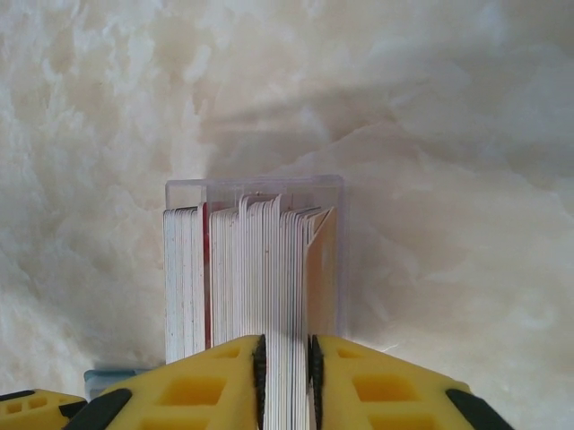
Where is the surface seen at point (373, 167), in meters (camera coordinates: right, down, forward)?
(0.041, -0.024, 0.169)

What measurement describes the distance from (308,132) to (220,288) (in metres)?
0.09

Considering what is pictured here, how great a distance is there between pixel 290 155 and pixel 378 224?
6.0 cm

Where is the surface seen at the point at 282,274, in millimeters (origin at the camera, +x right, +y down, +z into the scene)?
(-2, 18, 113)

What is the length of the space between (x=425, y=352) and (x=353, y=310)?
0.04 metres

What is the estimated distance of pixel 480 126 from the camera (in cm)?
14.5

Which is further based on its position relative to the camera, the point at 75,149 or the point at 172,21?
the point at 75,149

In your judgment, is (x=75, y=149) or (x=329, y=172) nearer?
(x=329, y=172)

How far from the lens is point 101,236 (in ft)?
0.91

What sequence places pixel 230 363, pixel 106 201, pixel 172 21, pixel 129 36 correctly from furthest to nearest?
pixel 106 201 > pixel 129 36 > pixel 172 21 > pixel 230 363

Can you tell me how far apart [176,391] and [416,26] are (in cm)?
16.7

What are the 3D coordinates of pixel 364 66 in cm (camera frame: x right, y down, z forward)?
(3.7, -7.3, 16.7)

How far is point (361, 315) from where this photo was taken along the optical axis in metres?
0.18

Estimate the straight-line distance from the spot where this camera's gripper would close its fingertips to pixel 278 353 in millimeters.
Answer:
22

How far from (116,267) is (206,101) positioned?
0.486ft

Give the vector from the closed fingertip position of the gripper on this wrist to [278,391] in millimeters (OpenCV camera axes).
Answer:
(-3, 21, 21)

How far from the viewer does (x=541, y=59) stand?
134 mm

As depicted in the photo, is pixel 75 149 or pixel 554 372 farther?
pixel 75 149

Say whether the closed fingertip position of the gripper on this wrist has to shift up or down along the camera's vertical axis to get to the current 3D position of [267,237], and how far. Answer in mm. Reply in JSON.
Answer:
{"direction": "up", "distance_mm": 29}

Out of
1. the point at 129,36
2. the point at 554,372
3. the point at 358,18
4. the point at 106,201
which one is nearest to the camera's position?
the point at 554,372

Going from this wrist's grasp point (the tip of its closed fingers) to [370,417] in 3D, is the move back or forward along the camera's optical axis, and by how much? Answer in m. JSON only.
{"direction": "back", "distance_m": 0.037}

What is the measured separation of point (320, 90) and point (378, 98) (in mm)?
30

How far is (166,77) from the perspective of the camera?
0.23 meters

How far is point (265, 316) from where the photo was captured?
11.7 centimetres

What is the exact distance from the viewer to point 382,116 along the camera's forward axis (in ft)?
0.54

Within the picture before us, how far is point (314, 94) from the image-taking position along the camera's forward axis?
181 millimetres

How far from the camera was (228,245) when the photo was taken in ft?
0.43
